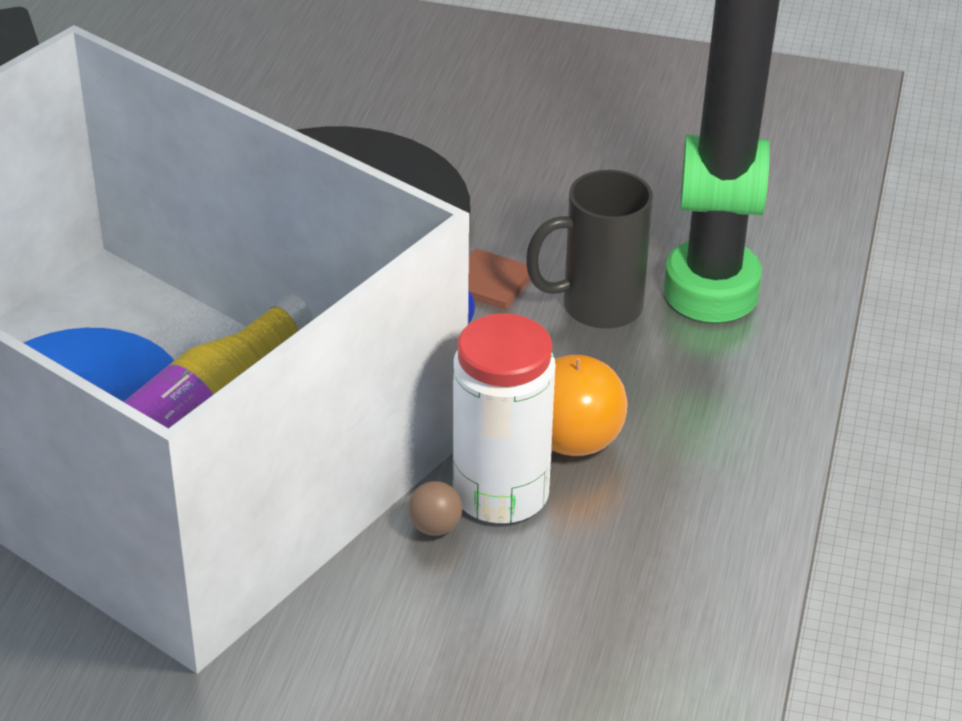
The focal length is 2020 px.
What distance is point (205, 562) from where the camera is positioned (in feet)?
4.398

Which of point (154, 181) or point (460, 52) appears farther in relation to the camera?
point (460, 52)

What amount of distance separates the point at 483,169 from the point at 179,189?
0.332m

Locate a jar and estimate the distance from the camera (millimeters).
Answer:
(503, 417), 1427 millimeters

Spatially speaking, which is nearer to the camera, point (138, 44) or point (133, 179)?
point (133, 179)

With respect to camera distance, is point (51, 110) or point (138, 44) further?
point (138, 44)

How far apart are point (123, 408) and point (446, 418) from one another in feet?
1.077

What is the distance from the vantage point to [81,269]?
5.653ft

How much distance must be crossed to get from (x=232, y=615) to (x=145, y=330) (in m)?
0.349

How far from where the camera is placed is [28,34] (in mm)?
1988

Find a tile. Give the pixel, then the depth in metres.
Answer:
(495, 278), 1.714 metres

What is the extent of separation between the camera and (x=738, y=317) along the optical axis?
168.2 centimetres

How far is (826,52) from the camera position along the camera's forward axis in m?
3.190

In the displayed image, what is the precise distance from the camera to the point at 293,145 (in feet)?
4.926

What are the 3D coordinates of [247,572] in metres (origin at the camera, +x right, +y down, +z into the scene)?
(-0.160, 0.146, 1.389)

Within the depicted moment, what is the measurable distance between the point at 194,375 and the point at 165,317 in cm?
23.0

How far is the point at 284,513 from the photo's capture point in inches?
54.93

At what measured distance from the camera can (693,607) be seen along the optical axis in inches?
56.81

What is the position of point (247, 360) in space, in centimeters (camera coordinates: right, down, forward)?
(-17.2, 0.0, 148.6)
